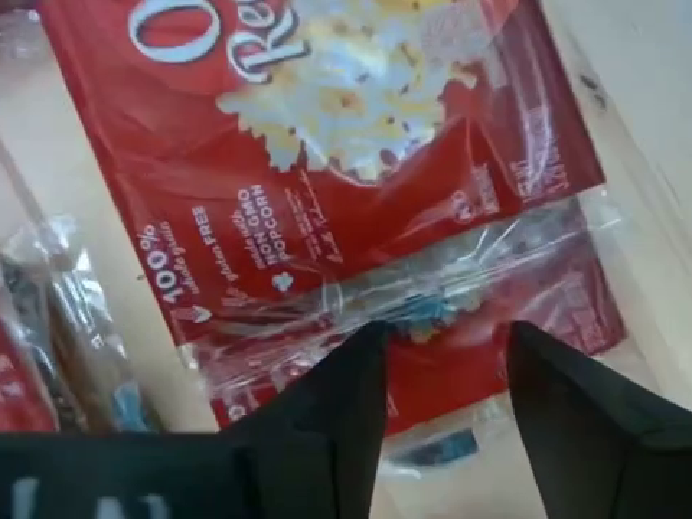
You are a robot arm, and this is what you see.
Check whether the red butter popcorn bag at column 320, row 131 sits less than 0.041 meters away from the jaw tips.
No
